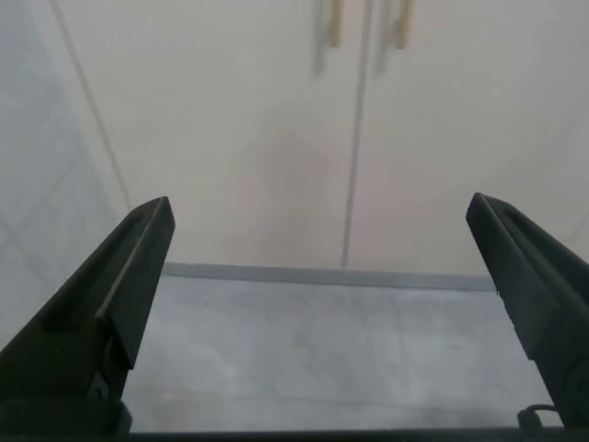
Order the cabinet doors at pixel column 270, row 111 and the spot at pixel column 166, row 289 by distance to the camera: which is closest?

From the camera's viewpoint, the closer of the cabinet doors at pixel column 270, row 111 and the spot at pixel column 166, row 289 is the cabinet doors at pixel column 270, row 111.

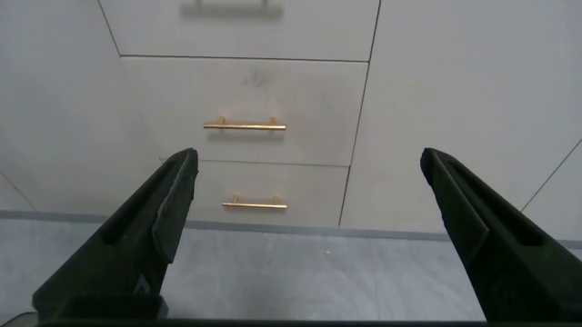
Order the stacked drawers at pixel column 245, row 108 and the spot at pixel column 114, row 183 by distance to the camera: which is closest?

From the camera's viewpoint, the closer of the stacked drawers at pixel column 245, row 108 and the spot at pixel column 114, row 183 is the stacked drawers at pixel column 245, row 108.

